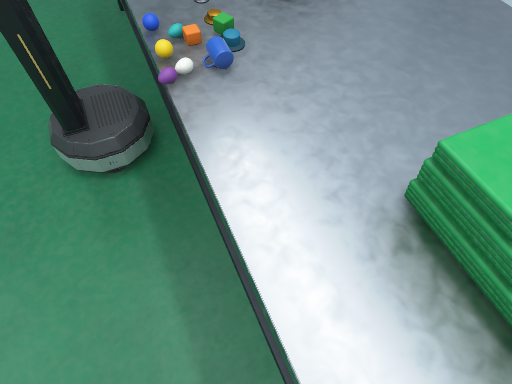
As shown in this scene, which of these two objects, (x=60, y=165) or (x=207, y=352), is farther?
(x=60, y=165)

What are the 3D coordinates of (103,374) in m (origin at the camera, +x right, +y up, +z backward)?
(-0.657, -0.787, -1.451)

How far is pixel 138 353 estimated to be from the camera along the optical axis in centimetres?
150.0

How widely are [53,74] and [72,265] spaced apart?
0.94 m

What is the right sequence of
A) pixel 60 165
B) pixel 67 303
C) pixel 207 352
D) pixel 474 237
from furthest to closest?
1. pixel 60 165
2. pixel 67 303
3. pixel 207 352
4. pixel 474 237

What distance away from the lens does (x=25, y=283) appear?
166.3 cm

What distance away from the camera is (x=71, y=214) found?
1884mm

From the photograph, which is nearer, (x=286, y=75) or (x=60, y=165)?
(x=286, y=75)

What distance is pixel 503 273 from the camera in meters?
0.74

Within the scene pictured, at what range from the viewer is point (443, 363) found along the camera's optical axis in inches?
28.80

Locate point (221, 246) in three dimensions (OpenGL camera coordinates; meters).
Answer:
(-0.184, -0.290, -1.795)

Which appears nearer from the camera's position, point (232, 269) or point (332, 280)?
point (332, 280)

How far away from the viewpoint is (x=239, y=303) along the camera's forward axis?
1.63 metres

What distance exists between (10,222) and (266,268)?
1703mm

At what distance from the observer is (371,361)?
28.77 inches

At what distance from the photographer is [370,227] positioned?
914 millimetres

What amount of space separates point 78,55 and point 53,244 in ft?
5.50

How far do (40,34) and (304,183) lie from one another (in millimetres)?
1432

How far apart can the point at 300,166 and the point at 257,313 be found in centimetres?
69.9

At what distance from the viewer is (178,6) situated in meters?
1.52

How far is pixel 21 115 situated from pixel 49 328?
1.52m

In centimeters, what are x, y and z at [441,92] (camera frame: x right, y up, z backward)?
(67.8, 36.3, -123.0)

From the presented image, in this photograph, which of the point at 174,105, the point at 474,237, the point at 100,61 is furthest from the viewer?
the point at 100,61
